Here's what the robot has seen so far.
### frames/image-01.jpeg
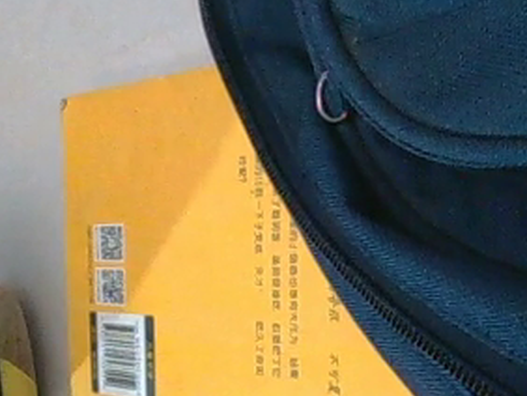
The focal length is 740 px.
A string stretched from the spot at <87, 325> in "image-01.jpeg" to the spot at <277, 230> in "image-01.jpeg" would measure 10.8cm.
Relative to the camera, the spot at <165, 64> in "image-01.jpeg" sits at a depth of 30.0cm.
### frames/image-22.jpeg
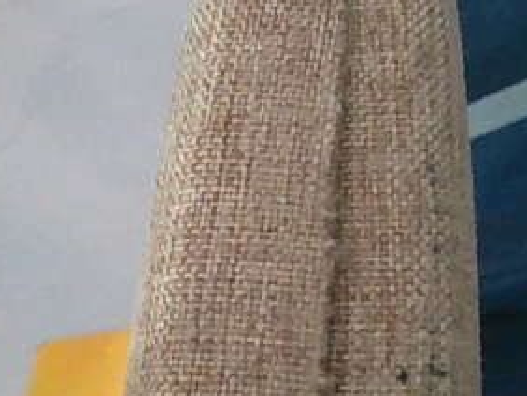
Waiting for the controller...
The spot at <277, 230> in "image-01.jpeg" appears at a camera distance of 24.0cm.
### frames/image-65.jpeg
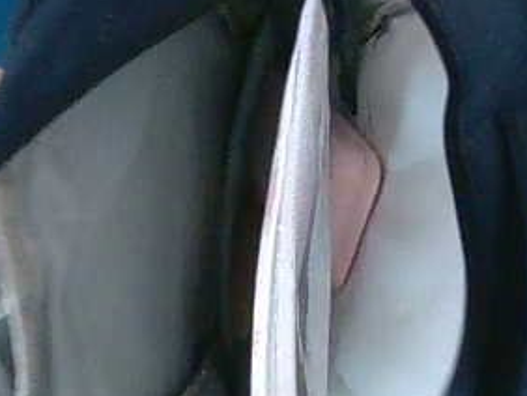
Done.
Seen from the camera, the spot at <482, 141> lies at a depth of 22.1cm.
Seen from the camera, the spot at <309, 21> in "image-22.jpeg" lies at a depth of 7.0cm.
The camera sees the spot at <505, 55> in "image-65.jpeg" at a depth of 23.0cm.
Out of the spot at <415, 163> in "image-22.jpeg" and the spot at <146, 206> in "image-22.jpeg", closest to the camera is the spot at <415, 163> in "image-22.jpeg".
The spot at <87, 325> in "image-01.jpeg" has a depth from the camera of 30.1cm.
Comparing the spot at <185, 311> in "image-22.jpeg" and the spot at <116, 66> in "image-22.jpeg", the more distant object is the spot at <116, 66> in "image-22.jpeg".
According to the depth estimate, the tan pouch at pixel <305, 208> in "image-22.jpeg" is 6.4cm from the camera.
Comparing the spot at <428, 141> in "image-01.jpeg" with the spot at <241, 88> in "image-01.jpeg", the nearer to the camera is the spot at <428, 141> in "image-01.jpeg".
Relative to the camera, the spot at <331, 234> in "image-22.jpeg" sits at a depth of 6.4cm.
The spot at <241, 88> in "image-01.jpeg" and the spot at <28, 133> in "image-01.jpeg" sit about 18.6cm from each other.
